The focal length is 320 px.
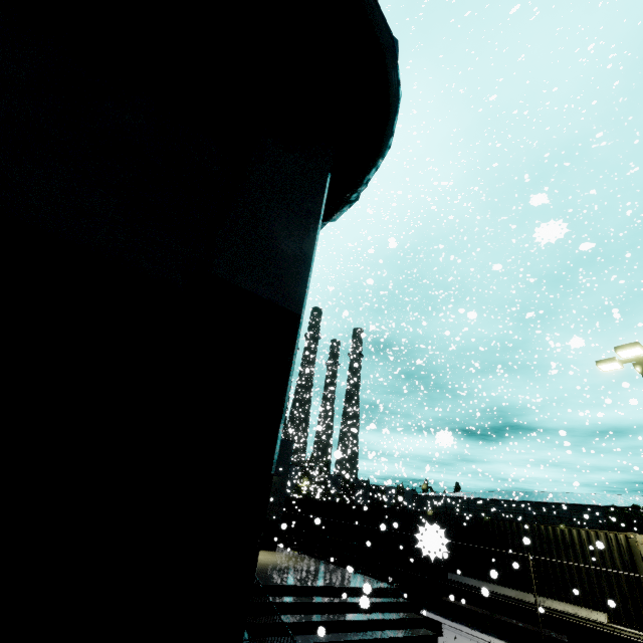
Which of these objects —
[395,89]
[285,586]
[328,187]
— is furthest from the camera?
[285,586]

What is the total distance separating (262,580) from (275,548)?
685 centimetres

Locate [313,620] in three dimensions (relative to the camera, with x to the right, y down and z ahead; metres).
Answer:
(-0.20, 7.77, 8.36)

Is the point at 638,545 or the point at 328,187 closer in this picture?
the point at 328,187

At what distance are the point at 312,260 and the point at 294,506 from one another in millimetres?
28966

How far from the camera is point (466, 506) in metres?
46.8

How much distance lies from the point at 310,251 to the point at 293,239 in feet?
0.73

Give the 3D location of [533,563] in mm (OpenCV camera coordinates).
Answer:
(7900, 8984, 11953)

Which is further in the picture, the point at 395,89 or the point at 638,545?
the point at 638,545

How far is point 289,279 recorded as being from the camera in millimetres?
3117

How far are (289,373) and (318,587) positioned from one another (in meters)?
10.2

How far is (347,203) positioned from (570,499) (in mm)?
51895

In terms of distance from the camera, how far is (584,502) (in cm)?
3722

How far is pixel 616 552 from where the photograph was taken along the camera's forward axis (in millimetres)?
11039

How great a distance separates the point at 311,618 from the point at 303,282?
9.78 m

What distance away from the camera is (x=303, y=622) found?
8164 millimetres

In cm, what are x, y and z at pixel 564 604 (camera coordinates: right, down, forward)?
(869, 1013, 1152)

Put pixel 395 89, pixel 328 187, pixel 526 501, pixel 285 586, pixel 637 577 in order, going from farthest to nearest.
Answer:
pixel 526 501 > pixel 637 577 > pixel 285 586 > pixel 395 89 > pixel 328 187

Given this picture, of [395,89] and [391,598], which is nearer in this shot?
[395,89]

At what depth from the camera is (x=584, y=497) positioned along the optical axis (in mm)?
41375

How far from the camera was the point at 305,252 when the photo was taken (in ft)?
11.1

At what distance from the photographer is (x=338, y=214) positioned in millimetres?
6320

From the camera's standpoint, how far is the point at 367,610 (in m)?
9.73
